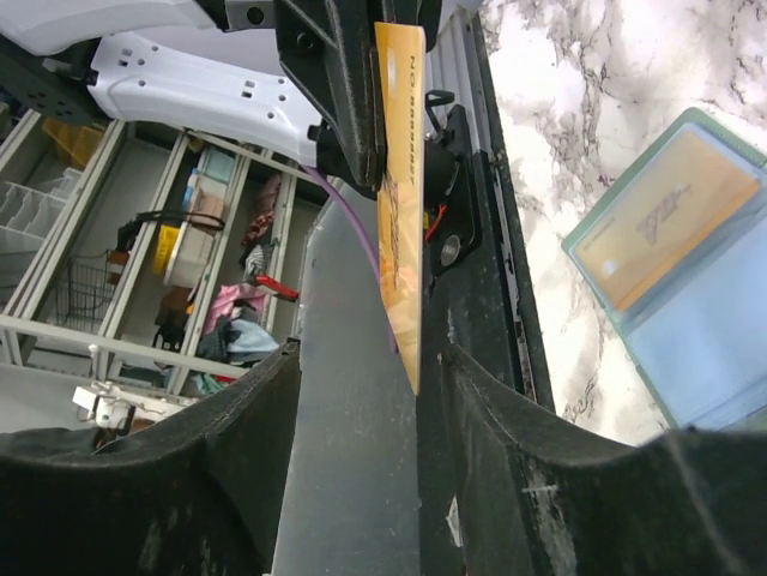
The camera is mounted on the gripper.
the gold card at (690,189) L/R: Right
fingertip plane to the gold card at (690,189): 105 millimetres
